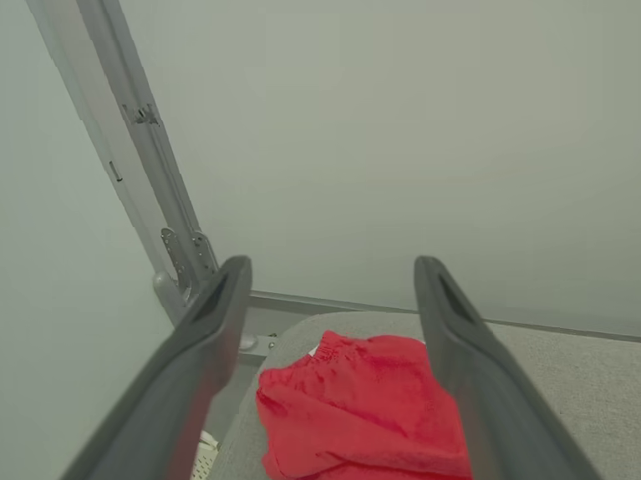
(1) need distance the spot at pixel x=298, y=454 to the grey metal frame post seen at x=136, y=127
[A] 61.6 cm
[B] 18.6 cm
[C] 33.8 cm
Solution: A
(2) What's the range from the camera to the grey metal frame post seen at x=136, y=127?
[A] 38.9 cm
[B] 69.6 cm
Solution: B
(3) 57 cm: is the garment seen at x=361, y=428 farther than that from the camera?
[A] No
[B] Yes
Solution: A
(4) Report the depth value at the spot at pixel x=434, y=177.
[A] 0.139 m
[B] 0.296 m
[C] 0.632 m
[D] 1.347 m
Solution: C
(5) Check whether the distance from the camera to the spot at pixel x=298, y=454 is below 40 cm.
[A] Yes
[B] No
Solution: A
